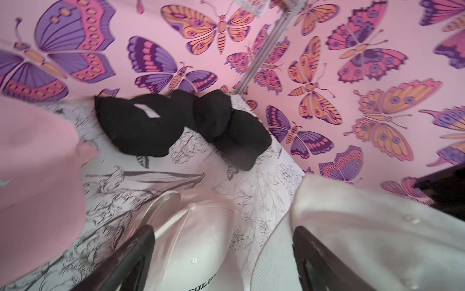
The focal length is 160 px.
In reality, the cap at pixel (141, 122) is 0.198 m wide.
